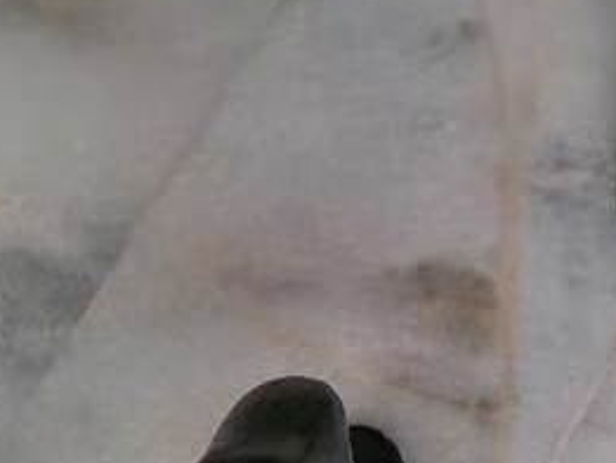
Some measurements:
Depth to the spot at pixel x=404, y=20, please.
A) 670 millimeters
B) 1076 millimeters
A
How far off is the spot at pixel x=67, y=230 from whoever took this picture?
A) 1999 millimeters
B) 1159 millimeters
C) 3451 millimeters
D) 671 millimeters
D
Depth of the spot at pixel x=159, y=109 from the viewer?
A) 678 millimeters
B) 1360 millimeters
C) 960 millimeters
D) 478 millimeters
A
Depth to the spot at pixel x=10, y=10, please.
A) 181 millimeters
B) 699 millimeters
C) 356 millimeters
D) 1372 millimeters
B
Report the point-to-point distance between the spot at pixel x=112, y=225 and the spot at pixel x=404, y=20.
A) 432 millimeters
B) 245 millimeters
B
